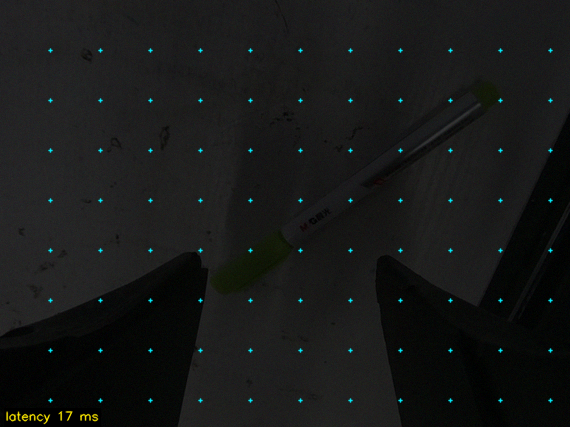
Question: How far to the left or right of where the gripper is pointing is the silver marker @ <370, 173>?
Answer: 1.3 inches to the right

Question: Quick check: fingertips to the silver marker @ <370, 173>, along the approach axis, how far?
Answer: roughly 1.3 inches

